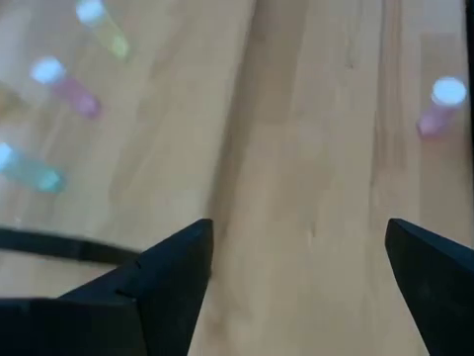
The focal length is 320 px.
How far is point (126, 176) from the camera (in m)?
0.310
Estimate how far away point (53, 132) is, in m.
0.344
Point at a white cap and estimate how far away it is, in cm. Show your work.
Position in the image: (448, 88)
Edge pixels: (433, 91), (466, 91)
Span in the image = 466 - 433 = 33 px
Real span ≈ 2.8 cm
Depth = focal length × real span / span in the image = 320 × 2.8 / 33 = 27.2 cm
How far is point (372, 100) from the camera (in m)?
0.353
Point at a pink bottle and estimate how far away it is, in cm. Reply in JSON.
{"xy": [49, 73], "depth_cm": 29.1}
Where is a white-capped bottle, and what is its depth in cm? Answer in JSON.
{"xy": [93, 15], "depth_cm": 31.1}
